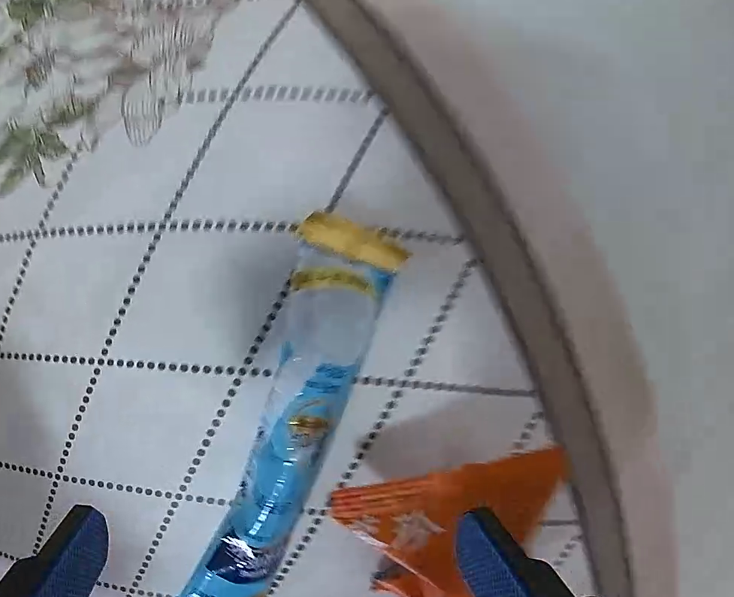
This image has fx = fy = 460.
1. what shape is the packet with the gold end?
long and narrow, like a stick
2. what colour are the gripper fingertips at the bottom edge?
They're dark blue.
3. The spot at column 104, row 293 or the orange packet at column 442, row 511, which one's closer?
That's the orange packet.
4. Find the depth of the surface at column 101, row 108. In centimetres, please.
It's roughly 16.6 centimetres from the lens.
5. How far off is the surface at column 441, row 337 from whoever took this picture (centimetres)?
Roughly 17.4 centimetres from the viewpoint.
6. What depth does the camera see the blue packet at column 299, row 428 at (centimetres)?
Roughly 14.5 centimetres from the viewpoint.
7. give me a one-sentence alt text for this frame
Two shiny packets lie on a white surface with a dotted grid pattern, with gripper fingertips at the bottom edge.
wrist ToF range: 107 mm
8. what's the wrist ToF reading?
107 mm
